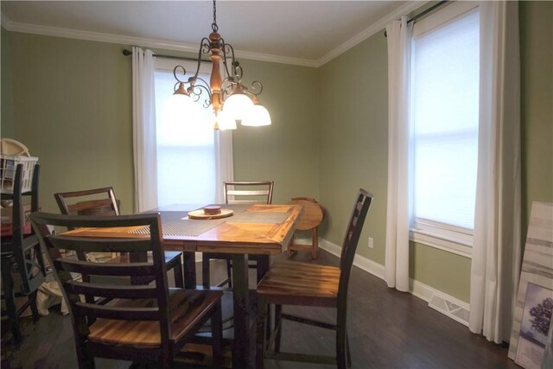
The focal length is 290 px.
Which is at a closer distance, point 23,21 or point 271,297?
point 271,297

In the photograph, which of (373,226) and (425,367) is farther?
(373,226)

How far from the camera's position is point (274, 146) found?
12.5ft

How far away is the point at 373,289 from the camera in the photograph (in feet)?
8.61

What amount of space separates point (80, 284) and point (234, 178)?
2.60 m

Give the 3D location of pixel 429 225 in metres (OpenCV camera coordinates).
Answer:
(1.29, 0.35, 2.46)

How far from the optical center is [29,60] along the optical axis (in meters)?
2.87

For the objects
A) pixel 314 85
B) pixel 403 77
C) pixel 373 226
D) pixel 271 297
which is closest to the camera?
pixel 271 297

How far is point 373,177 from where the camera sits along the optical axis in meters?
2.98

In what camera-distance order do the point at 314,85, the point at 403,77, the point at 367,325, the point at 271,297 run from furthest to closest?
the point at 314,85 > the point at 403,77 > the point at 367,325 > the point at 271,297

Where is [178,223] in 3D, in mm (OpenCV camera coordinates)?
(-531, 211, 1582)

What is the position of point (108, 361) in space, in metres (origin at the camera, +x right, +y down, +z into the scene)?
(-0.96, 1.02, 1.67)

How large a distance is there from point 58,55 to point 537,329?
173 inches

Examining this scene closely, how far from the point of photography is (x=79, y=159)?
3.07 metres

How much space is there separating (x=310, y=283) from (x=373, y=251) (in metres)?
1.78

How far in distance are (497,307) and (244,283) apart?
1567 millimetres

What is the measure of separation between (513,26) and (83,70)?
3.65m

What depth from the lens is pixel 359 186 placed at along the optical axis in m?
3.21

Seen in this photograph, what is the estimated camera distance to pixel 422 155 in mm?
2488

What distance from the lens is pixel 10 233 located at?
2016 mm

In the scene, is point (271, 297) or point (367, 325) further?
point (367, 325)

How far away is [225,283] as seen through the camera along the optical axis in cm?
238

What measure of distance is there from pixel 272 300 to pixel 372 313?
3.90 feet
